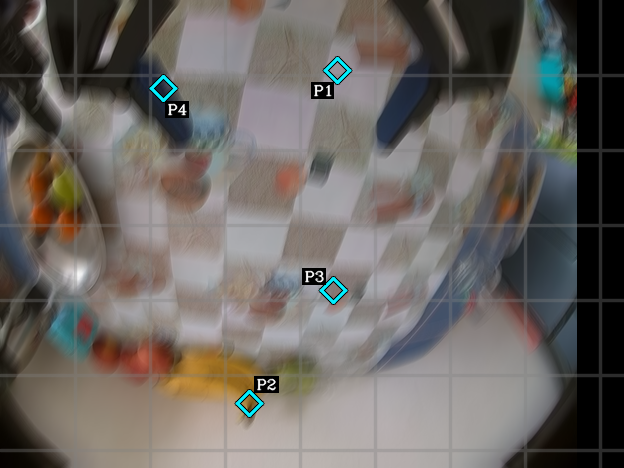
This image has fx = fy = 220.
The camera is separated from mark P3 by 28.7 cm.
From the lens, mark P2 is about 30.2 cm away.
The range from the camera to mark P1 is 16.5 cm.
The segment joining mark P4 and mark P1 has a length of 15.5 cm.
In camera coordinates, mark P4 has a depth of 7.3 cm.
